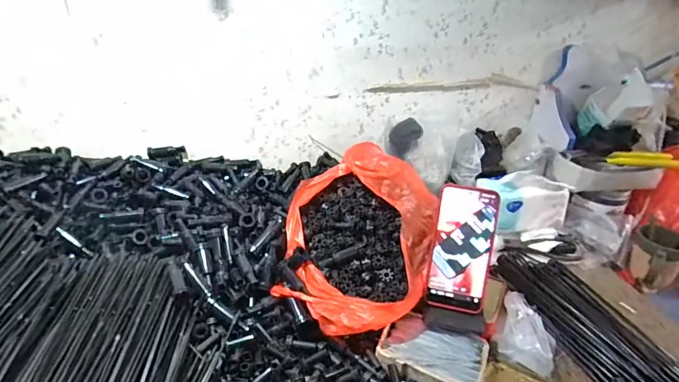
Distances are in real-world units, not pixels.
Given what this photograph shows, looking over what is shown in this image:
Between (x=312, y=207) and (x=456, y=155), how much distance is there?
0.34 m

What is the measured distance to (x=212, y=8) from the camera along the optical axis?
0.69m

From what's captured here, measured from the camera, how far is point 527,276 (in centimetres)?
62.8

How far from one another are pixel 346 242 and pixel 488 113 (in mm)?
507

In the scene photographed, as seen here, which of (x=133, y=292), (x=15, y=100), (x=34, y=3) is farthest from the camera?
(x=15, y=100)

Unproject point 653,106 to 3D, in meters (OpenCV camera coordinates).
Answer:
(0.651, -0.174, 0.838)

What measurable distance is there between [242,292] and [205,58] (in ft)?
1.41

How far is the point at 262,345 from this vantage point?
1.686 feet

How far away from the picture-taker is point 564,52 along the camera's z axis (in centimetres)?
87.1

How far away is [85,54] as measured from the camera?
68.8 centimetres

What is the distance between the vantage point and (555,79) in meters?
0.90

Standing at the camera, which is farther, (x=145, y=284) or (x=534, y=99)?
(x=534, y=99)

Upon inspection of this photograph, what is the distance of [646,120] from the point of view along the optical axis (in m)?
0.86

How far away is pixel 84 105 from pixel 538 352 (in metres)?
0.82

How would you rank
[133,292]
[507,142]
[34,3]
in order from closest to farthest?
[133,292] → [34,3] → [507,142]

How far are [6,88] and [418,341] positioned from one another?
2.557 feet

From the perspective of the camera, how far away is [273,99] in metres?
0.79

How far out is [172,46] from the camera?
71.3 cm

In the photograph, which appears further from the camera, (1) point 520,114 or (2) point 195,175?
(1) point 520,114

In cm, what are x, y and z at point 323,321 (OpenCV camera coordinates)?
(-2.0, 16.3, 50.9)

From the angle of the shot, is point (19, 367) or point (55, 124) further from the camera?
point (55, 124)

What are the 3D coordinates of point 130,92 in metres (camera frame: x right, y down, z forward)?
(-0.377, -0.178, 0.738)

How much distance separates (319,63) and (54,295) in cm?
55.6
